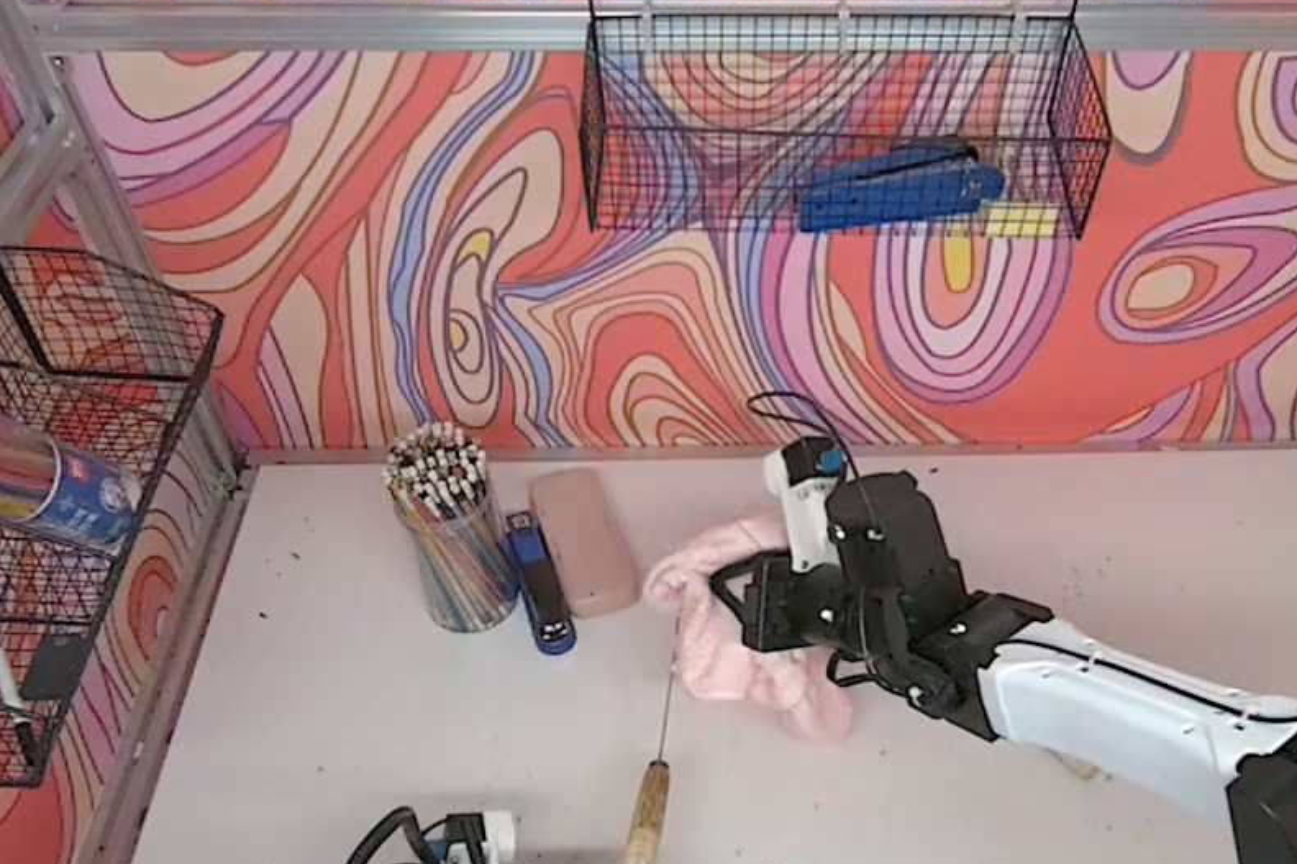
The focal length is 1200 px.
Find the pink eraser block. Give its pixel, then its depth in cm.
(596, 577), 110.2 cm
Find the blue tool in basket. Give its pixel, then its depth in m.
(953, 182), 0.874 m
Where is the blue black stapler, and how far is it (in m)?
(537, 576), 1.082 m
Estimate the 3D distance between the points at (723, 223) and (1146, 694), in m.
0.639
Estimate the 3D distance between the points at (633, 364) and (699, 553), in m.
0.358
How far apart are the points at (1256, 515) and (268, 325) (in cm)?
97.7
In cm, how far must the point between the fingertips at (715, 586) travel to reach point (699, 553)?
3.4
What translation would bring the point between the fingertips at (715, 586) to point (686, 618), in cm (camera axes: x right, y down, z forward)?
-2.2, 2.4, -1.3
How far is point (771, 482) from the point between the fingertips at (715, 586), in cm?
10.8
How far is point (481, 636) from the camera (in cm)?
108.9
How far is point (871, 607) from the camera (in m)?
0.733
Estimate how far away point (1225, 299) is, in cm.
113.9
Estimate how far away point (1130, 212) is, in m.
1.040
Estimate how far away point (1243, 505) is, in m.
1.205
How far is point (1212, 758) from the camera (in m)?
0.551
